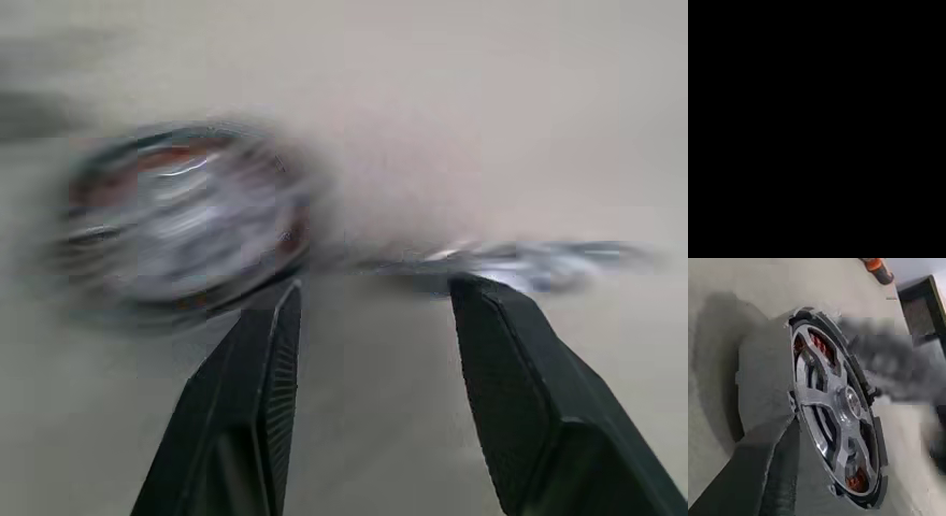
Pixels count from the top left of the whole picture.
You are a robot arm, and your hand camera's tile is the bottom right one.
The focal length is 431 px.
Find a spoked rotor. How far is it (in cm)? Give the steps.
Location: (840, 412)
Edge pixels: (798, 324), (871, 492)
Size in pixels = sqrt((871 - 798)**2 + (492 - 324)**2) = 183 px
Actual size ~ 7.7 cm
Distance = focal length * actual size / size in pixels = 431 * 7.7 / 183 = 18.1 cm
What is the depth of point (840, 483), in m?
0.17
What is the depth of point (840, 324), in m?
0.23
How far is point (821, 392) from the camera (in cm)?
16.6
